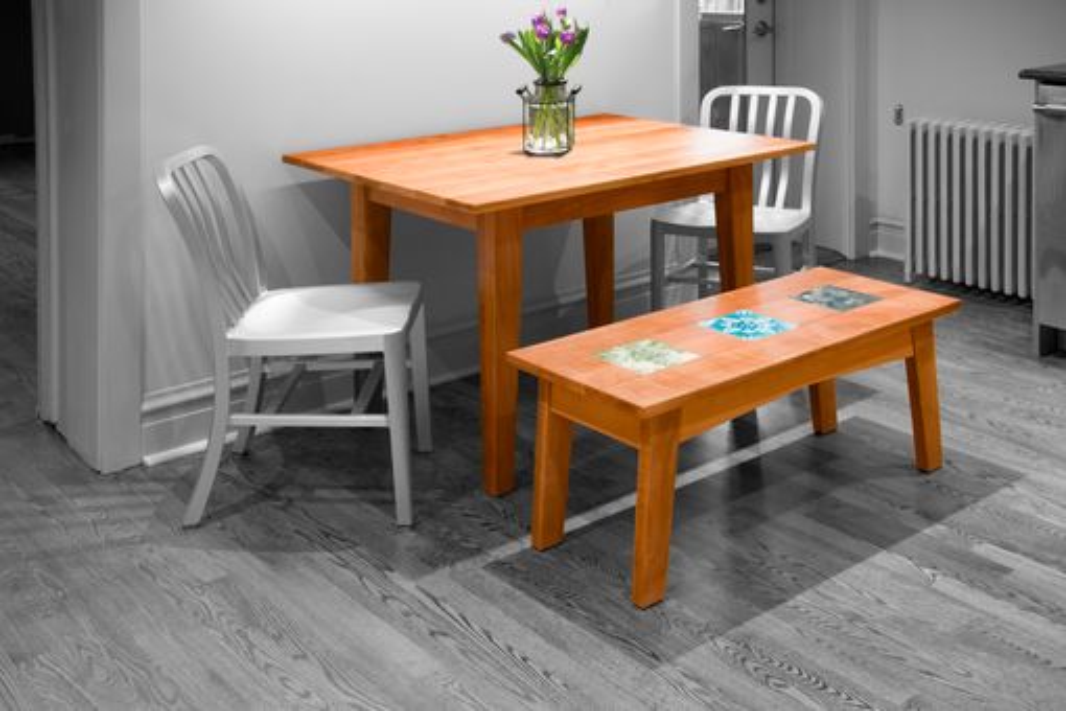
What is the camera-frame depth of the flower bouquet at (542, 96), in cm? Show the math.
Opposite edges: (541, 11), (569, 152)
Physical size parallel to the image plane ≈ 38.2 cm
Apparent size = √((569 − 541)² + (152 − 11)²) = 144 px
Focal length ≈ 1420 px
Depth = focal length × physical size ÷ apparent size = 1420 × 38.2 ÷ 144 = 376.7 cm
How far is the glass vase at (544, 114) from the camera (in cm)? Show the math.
Opposite edges: (549, 83), (549, 156)
Physical size parallel to the image plane ≈ 19.5 cm
Apparent size = 156 − 83 = 73 px
Depth = focal length × physical size ÷ apparent size = 1420 × 19.5 ÷ 73 = 379.3 cm
